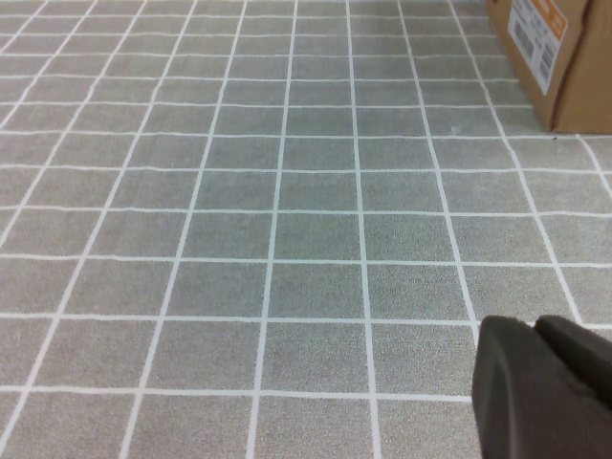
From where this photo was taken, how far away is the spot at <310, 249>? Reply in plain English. Measured from the camera, the spot at <310, 249> is 285 millimetres away.
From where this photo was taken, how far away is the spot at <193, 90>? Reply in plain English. Measured from the camera, the spot at <193, 90> is 390 millimetres away.
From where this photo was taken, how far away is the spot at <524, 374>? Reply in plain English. Measured from the camera, the spot at <524, 374> is 85 millimetres away.
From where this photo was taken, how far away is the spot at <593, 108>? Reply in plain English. Measured from the camera, the spot at <593, 108> is 329 millimetres away.
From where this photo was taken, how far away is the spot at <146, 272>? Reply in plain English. Measured from the camera, the spot at <146, 272> is 274 millimetres away.
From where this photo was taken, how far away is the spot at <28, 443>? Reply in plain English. Measured from the camera, the spot at <28, 443> is 214 millimetres away.
